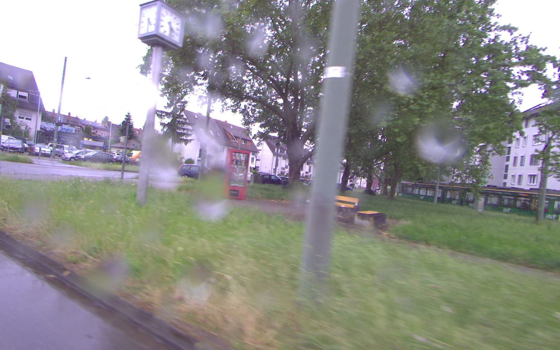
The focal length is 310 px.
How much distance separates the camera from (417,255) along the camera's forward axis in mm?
5659

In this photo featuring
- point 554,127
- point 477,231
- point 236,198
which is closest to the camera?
point 477,231

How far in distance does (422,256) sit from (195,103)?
1642 centimetres

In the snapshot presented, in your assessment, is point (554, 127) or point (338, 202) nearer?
point (338, 202)

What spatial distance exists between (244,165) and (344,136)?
1127cm

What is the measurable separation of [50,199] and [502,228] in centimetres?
1678

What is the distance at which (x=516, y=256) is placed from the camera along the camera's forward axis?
7944mm

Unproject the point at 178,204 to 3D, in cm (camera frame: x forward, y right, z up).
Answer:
(782, -253, -71)

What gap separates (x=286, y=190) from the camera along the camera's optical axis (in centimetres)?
2071

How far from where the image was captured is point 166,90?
16.7 m

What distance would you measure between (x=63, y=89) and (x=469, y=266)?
148 ft

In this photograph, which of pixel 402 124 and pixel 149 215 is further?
pixel 402 124

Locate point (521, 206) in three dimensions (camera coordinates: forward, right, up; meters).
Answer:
(33.32, 25.56, -3.24)

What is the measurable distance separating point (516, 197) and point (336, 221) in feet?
129

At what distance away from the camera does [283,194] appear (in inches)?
680

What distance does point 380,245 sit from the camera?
18.3 feet

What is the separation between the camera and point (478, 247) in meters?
8.52

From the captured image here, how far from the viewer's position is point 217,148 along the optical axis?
218 feet

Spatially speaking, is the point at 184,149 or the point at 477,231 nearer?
the point at 477,231

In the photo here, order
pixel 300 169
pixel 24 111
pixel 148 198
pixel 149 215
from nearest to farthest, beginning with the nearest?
pixel 149 215
pixel 148 198
pixel 300 169
pixel 24 111

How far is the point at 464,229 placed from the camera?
11739 mm

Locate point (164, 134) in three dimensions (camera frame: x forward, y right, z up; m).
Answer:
(53.65, -19.84, 6.61)

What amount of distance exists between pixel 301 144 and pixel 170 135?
124ft
